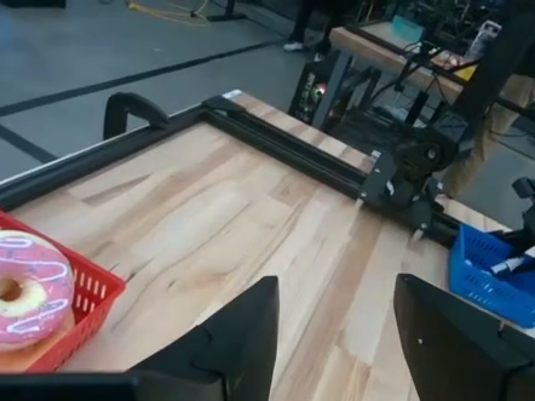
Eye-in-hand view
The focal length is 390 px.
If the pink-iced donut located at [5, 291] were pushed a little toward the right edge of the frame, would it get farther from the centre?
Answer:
no
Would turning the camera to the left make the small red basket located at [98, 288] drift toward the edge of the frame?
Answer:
no
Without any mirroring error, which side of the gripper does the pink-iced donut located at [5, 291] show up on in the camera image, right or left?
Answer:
left
